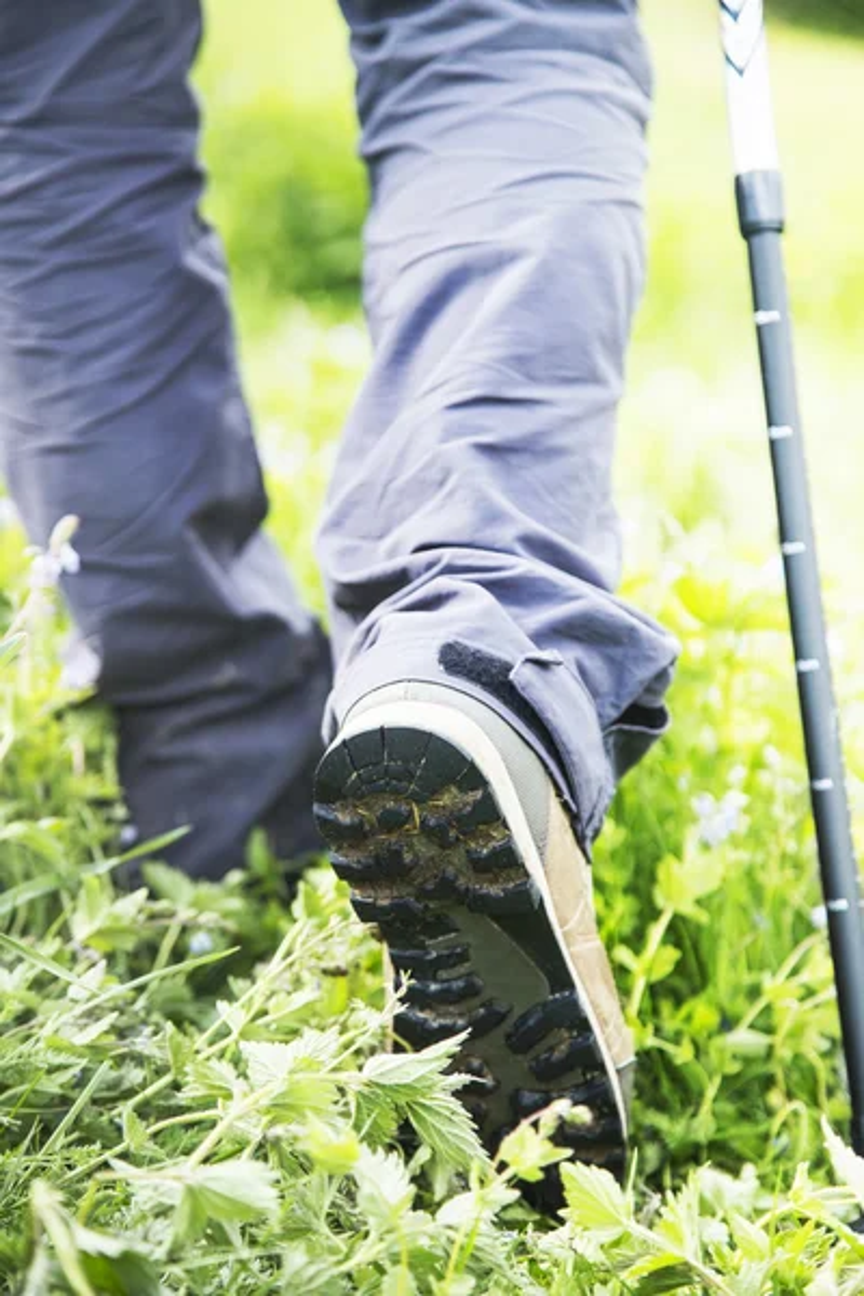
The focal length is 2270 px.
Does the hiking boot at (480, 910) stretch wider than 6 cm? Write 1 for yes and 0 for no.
1

